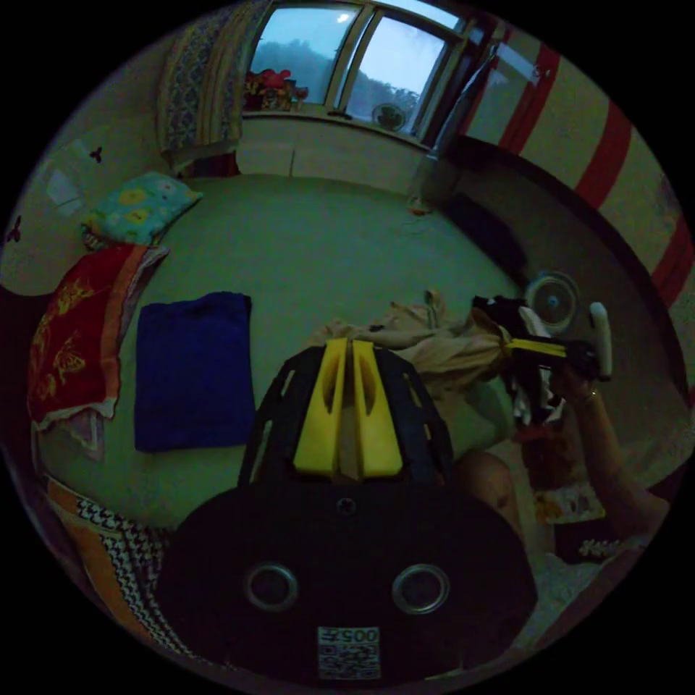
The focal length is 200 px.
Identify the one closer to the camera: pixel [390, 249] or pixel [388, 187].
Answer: Pixel [390, 249]
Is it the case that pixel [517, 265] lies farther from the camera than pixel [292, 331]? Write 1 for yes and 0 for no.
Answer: 1
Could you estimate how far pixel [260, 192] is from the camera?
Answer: 862 mm
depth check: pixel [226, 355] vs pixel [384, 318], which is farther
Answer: Pixel [384, 318]
